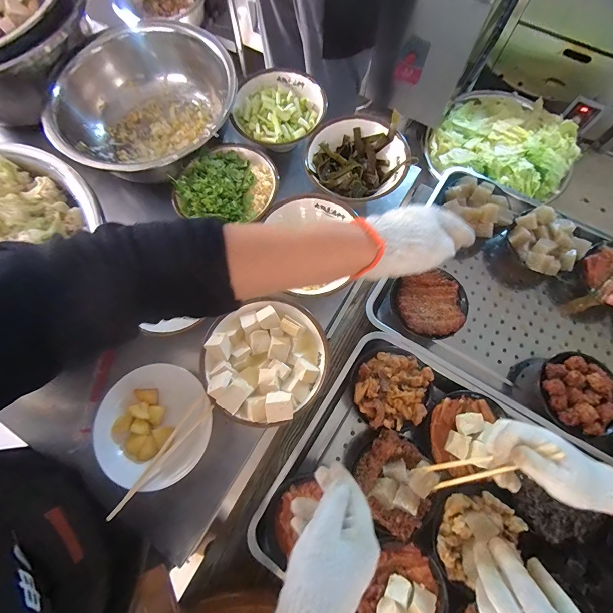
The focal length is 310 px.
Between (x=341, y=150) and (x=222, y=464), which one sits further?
(x=341, y=150)

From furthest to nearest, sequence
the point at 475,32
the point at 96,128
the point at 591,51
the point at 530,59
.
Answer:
the point at 530,59 → the point at 591,51 → the point at 475,32 → the point at 96,128

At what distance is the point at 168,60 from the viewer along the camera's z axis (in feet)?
2.036

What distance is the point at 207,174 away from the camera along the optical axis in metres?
0.539

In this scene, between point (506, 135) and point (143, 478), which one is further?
point (506, 135)

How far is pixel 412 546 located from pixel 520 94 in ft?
5.756

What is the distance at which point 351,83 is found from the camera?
3.579ft

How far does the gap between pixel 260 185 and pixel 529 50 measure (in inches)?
57.85

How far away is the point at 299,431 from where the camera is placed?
53.4 cm

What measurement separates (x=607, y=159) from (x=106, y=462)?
7.075 feet

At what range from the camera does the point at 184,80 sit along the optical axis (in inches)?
25.40

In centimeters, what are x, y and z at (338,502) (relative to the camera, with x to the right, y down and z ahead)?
(2.9, 17.9, 28.1)

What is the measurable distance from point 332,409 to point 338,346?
113 millimetres

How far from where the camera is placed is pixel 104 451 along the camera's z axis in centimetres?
44.2

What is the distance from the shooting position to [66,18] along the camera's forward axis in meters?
0.609

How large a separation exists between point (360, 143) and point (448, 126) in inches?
42.70

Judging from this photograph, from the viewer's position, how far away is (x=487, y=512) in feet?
1.446

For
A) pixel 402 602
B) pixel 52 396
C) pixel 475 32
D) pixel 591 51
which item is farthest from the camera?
pixel 591 51

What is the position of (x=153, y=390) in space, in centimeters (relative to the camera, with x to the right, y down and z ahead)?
(-24.4, 13.3, 48.9)

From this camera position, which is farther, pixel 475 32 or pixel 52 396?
pixel 475 32

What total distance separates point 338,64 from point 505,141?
763 millimetres

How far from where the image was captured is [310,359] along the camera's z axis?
456 mm

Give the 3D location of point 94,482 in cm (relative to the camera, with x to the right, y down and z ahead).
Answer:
(-32.5, 27.0, 47.0)
